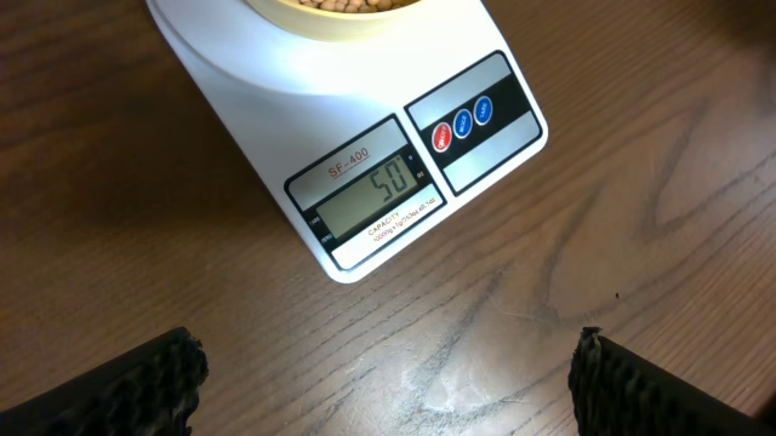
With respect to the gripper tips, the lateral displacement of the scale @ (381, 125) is 0.5 centimeters to the left.
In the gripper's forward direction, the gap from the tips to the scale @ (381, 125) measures 12.6 centimeters.
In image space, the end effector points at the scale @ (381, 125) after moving up.
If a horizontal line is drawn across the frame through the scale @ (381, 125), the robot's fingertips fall below it.
